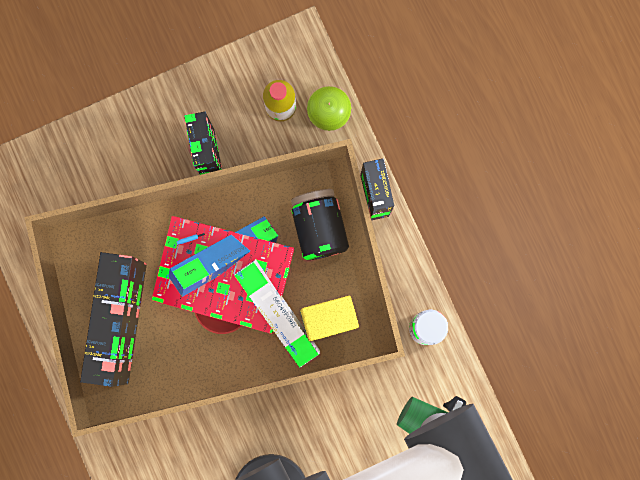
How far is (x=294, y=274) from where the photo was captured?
7.196 ft

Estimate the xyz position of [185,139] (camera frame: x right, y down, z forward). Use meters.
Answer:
(-0.255, -0.191, 2.221)

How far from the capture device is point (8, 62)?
3.14 meters

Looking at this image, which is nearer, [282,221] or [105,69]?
[282,221]

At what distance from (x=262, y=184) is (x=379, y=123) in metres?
0.97

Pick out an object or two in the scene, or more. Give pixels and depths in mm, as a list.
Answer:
- jar (428,327): 2068 mm

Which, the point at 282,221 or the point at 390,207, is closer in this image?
the point at 390,207

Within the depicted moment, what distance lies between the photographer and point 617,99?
10.252 ft

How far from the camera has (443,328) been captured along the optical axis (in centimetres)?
206.8

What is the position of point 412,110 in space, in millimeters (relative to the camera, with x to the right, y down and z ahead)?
(247, -346, 3123)

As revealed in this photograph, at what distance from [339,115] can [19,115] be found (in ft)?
4.22

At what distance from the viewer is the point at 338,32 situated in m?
3.14

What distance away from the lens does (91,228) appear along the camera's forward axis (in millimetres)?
2202

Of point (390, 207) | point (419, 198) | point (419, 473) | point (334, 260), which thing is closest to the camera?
point (419, 473)

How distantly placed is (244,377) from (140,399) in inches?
7.76

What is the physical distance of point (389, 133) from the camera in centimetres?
311.7

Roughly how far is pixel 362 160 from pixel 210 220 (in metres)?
0.31

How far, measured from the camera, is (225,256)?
2.12 m
